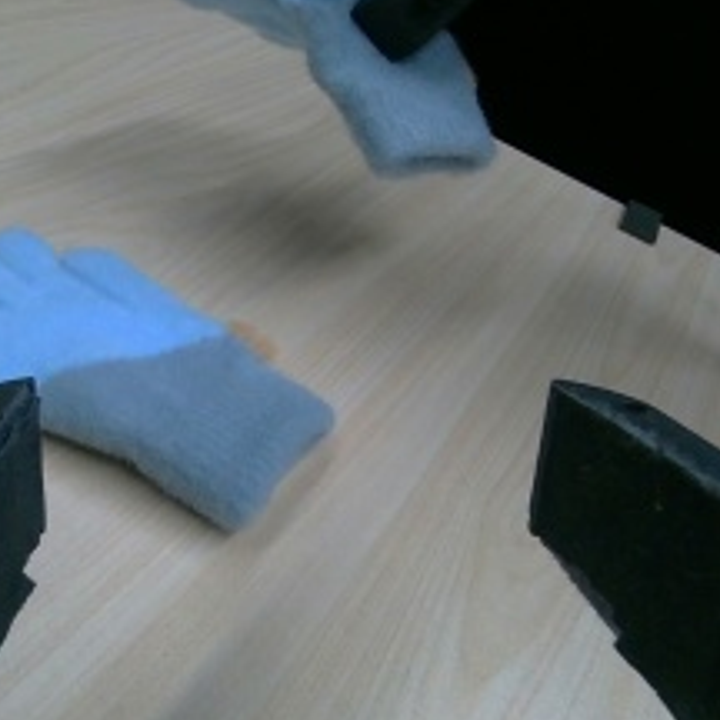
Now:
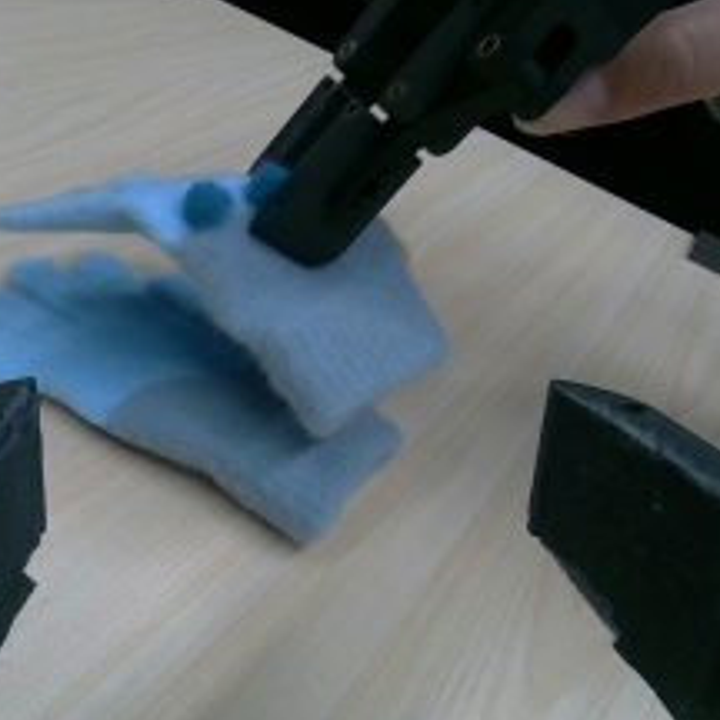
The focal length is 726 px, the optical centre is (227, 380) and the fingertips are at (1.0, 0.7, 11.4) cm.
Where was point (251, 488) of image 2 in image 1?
[176, 474]
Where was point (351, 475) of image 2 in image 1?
[280, 457]
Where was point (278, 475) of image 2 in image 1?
[204, 460]
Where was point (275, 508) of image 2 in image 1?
[201, 494]
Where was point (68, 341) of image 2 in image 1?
out of view
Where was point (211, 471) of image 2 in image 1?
[134, 458]
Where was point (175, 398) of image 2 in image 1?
[96, 382]
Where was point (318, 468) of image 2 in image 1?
[245, 451]
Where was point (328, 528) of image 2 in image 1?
[257, 514]
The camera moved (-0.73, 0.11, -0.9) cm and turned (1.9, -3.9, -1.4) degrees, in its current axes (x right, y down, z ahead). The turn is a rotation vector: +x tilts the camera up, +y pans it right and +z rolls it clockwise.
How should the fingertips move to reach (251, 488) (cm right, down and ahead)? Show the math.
Same point in image 1: (176, 474)
Lens distortion: small
Without the rotation = (176, 474) rotated by (-1.9, 3.9, 1.4) degrees = (223, 498)
Disparity in x = 223 − 251 = -28 px
Pixels from centre = 223 − 227 = -4 px
Depth = (focal length × move right − pixels from centre × move ahead) ÷ disparity = (726 × (-0.73) − (-4) × (-0.9)) ÷ (-28) = (-529.98 − 3.6) ÷ (-28) = -533.58 ÷ (-28) = 19.1 cm
Right of the camera = (x − centre x) × depth ÷ focal length = (251 − 227) × 19.1 ÷ 726 = 0.6 cm
Down from the camera = (y − centre y) × depth ÷ focal length = (488 − 380) × 19.1 ÷ 726 = 2.8 cm
Offset = (right, down, depth) − fingertips = (0.6, 2.8, 19.1) − (1.0, 0.7, 11.4) = (-0.4, 2.1, 7.7) cm
Would closing now pinch that exact spot? no
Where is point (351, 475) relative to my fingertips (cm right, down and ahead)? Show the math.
Same point in image 1: (280, 457)
Lens distortion: small
Without the rotation = (280, 457) rotated by (-1.9, 3.9, 1.4) degrees = (328, 484)
Disparity in x = 328 − 351 = -23 px
Pixels from centre = 328 − 227 = 101 px
Depth = (focal length × move right − pixels from centre × move ahead) ÷ disparity = (726 × (-0.73) − 101 × (-0.9)) ÷ (-23) = (-529.98 − (-90.9)) ÷ (-23) = -439.08 ÷ (-23) = 19.1 cm
Right of the camera = (x − centre x) × depth ÷ focal length = (351 − 227) × 19.1 ÷ 726 = 3.3 cm
Down from the camera = (y − centre y) × depth ÷ focal length = (475 − 380) × 19.1 ÷ 726 = 2.5 cm
Offset = (right, down, depth) − fingertips = (3.3, 2.5, 19.1) − (1.0, 0.7, 11.4) = (2.3, 1.8, 7.7) cm
Would closing now pinch that exact spot? no
